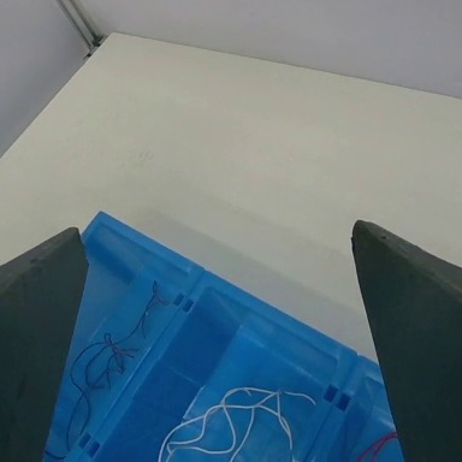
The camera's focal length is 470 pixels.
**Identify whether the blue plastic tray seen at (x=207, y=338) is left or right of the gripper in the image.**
left

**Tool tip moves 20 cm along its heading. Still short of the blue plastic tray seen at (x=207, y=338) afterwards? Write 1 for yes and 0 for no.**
0

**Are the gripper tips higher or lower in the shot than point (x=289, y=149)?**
lower

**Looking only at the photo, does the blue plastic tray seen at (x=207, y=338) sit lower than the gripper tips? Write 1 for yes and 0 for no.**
1

